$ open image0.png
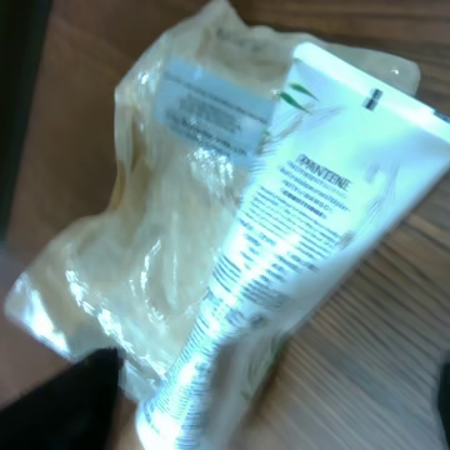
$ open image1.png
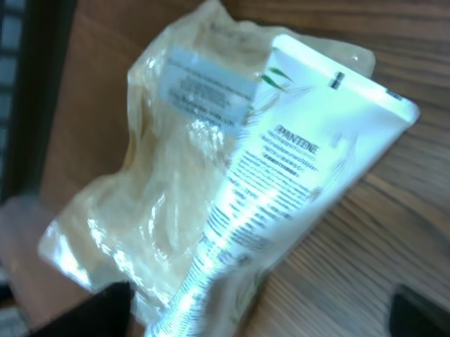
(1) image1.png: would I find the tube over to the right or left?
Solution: Right
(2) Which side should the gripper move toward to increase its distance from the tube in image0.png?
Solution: Left
